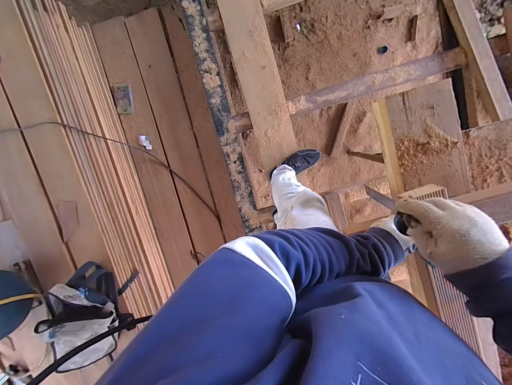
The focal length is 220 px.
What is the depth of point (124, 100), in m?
1.266
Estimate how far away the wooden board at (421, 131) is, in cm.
53.3
